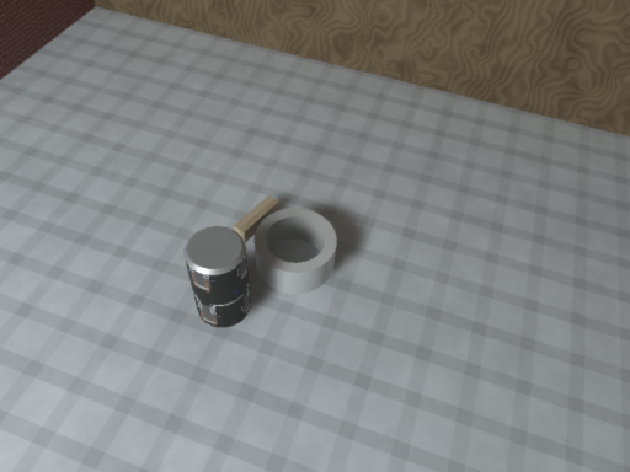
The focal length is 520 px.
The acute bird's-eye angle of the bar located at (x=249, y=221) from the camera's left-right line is 53 deg.
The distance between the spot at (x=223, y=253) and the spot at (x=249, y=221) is 16.3 cm.
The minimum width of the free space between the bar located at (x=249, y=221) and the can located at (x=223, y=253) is 7.0 cm.
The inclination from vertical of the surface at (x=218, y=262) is 88 deg.
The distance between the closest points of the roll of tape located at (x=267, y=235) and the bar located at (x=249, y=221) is 2.0 cm.
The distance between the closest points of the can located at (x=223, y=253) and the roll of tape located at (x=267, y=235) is 2.8 cm.
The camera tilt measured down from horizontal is 51 deg.
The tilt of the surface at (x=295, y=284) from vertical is 0 deg.
